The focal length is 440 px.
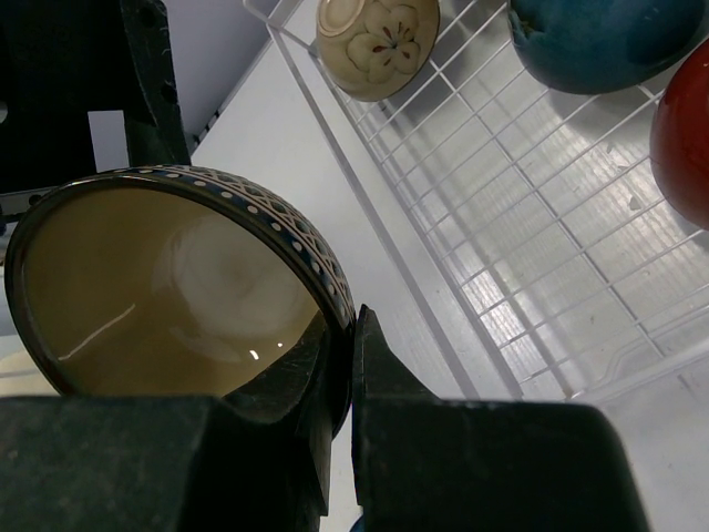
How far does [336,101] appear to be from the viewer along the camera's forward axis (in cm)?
47.7

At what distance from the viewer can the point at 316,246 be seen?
132mm

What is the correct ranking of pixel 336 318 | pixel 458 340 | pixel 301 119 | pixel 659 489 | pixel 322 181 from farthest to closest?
1. pixel 301 119
2. pixel 322 181
3. pixel 458 340
4. pixel 659 489
5. pixel 336 318

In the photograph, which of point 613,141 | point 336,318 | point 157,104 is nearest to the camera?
point 336,318

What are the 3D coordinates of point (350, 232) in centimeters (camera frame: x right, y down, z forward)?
(-1.4, -3.3, 45.4)

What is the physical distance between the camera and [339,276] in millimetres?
137

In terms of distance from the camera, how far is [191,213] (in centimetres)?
15.3

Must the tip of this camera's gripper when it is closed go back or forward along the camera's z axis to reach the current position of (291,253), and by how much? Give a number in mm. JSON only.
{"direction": "back", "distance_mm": 32}

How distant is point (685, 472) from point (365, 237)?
0.305 meters

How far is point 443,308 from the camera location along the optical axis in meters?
0.378

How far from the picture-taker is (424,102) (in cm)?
41.0

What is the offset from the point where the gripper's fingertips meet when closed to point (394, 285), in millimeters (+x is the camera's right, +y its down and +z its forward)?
(35, 2, 264)

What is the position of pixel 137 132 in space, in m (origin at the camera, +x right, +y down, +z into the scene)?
(-0.104, -0.061, 0.199)

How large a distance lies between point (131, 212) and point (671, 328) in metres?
0.308

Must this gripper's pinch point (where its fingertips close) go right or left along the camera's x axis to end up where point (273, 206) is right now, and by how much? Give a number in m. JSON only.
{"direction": "left", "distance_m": 0.021}

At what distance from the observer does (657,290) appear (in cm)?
28.2

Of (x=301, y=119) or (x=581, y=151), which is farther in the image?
(x=301, y=119)

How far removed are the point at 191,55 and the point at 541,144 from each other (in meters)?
0.503

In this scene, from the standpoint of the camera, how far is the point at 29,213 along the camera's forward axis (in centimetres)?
12.4

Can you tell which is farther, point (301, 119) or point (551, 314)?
point (301, 119)

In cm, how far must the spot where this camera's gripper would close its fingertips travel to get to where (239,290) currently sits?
4.8

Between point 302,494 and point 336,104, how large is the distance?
1.542 feet

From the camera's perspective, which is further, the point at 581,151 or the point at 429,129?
the point at 429,129

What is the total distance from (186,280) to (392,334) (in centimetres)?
26.5

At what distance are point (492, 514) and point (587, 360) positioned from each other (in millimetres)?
316

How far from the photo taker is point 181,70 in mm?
615

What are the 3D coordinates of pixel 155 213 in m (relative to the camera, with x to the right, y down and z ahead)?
(-0.071, -0.017, 0.148)
